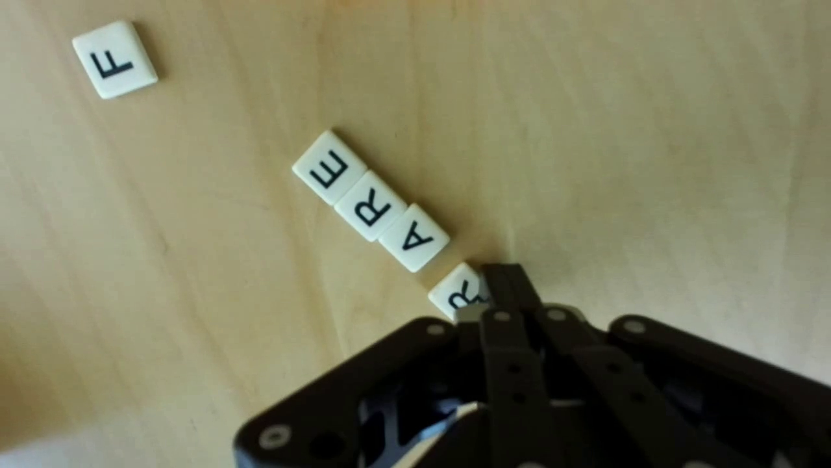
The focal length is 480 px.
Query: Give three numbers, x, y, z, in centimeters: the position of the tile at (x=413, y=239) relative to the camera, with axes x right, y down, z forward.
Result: (-0.1, 0.1, 16.3)
